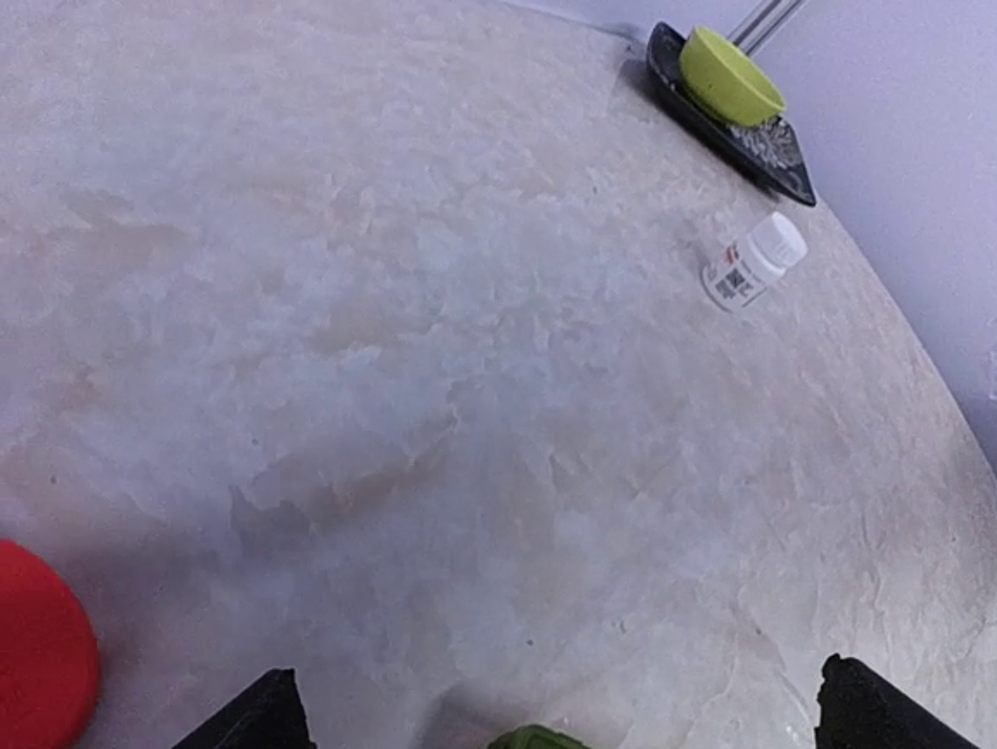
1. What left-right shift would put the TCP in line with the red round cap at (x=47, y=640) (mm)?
109 mm left
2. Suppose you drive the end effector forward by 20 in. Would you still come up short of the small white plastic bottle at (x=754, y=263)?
no
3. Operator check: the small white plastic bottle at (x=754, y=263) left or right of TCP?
right
